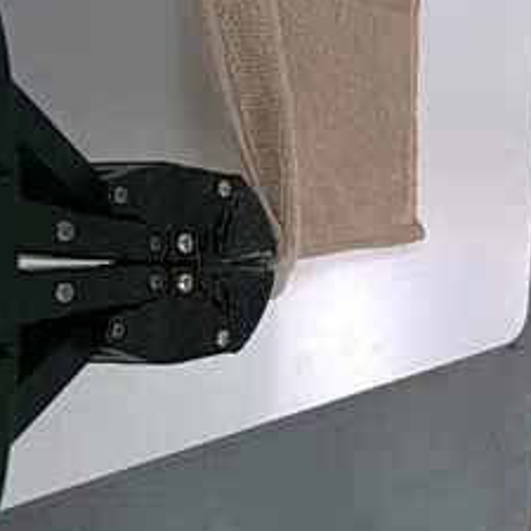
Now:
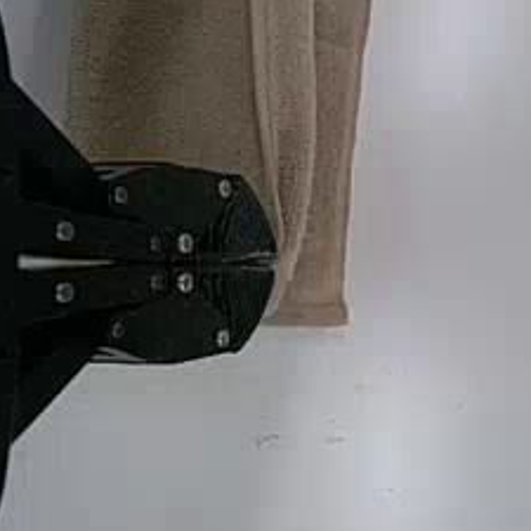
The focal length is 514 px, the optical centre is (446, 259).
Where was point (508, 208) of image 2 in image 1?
[480, 36]
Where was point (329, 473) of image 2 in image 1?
[358, 266]
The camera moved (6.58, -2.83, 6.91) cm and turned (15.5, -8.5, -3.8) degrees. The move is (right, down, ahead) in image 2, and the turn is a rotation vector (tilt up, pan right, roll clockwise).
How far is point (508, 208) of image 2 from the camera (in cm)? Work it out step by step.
In image 1: (480, 36)
Lens distortion: small
Without the rotation = (480, 36) rotated by (-15.5, 8.5, 3.8) degrees = (562, 189)
Parallax in x = 562 − 508 = 54 px
Pixels from centre = 562 − 446 = 116 px
Depth = (focal length × move right − pixels from centre × move ahead) ÷ parallax = (514 × 6.58 − 116 × 6.91) ÷ 54 = (3382.12 − 801.56) ÷ 54 = 2580.56 ÷ 54 = 47.8 cm
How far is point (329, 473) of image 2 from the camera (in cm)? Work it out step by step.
In image 1: (358, 266)
Lens distortion: small
Without the rotation = (358, 266) rotated by (-15.5, 8.5, 3.8) degrees = (429, 405)
Parallax in x = 429 − 329 = 100 px
Pixels from centre = 429 − 446 = -17 px
Depth = (focal length × move right − pixels from centre × move ahead) ÷ parallax = (514 × 6.58 − (-17) × 6.91) ÷ 100 = (3382.12 − (-117.47)) ÷ 100 = 3499.59 ÷ 100 = 35.0 cm
